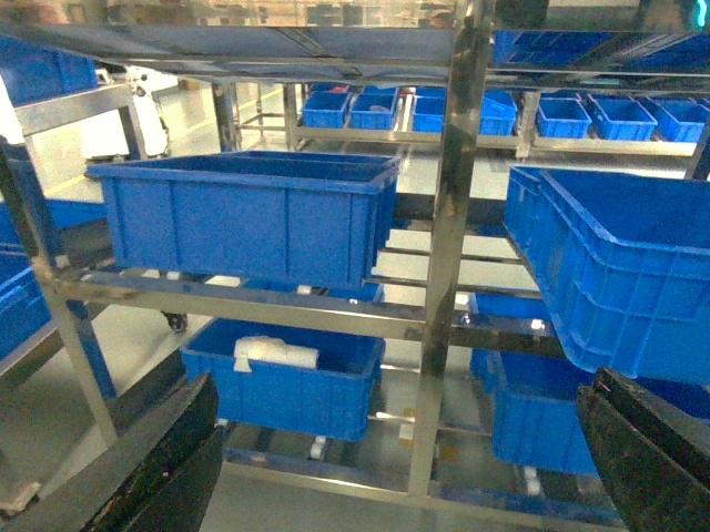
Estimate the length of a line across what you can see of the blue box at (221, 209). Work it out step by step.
Physical span ≈ 45.3 cm
Edges: (105, 198), (381, 226)
Span in the image = √((381 − 105)² + (226 − 198)²) = 277 px
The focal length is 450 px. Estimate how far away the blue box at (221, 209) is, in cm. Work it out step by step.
Distance = focal length × physical span / span in the image = 450 × 45.3 / 277 = 73.6 cm
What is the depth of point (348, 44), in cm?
61.1
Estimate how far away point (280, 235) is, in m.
0.69
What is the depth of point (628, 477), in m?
0.09
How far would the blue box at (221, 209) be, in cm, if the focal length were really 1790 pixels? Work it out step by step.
Distance = focal length × physical span / span in the image = 1790 × 45.3 / 277 = 292.7 cm
